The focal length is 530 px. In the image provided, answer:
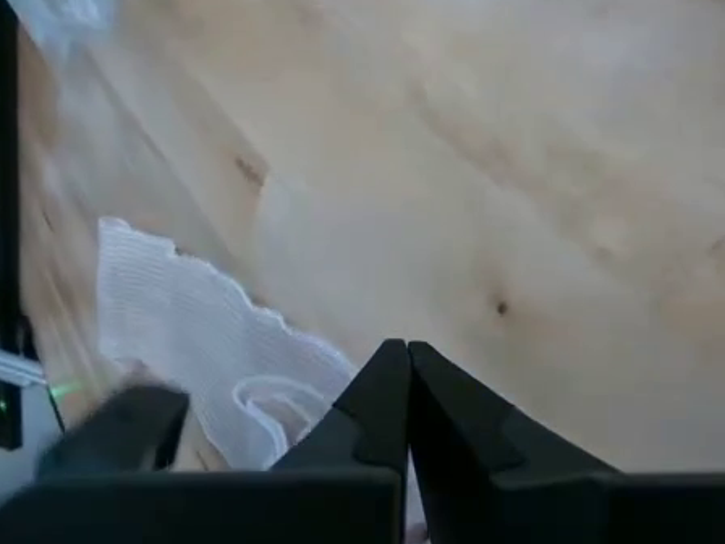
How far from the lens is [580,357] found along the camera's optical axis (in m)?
0.101

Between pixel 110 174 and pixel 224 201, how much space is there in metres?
0.128

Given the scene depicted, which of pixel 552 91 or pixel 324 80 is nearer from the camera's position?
pixel 552 91

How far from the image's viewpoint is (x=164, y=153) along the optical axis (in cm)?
23.0

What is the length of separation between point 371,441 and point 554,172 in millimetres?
64

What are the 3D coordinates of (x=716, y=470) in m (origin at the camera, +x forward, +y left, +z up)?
(0.087, -0.059, -0.033)

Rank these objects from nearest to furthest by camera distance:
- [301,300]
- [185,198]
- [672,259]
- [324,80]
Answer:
[672,259] → [324,80] → [301,300] → [185,198]

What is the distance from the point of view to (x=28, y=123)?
41.5cm

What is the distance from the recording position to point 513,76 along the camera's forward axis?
0.103m

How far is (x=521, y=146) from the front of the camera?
0.104 m

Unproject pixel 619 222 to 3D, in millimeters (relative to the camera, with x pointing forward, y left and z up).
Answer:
(92, -45, 9)

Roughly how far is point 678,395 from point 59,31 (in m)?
0.370

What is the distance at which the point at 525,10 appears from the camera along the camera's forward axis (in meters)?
0.099

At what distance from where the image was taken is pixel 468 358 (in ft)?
0.400

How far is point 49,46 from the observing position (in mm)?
338

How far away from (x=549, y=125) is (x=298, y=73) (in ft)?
0.268

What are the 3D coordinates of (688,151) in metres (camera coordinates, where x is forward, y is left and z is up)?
(0.083, -0.052, 0.019)

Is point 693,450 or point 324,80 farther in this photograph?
point 324,80

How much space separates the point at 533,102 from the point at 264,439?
154mm

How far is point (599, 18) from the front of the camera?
90mm

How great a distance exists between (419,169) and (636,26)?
52mm

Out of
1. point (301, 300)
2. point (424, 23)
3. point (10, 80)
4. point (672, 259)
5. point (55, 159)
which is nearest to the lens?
point (672, 259)

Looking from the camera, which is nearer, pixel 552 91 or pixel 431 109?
pixel 552 91
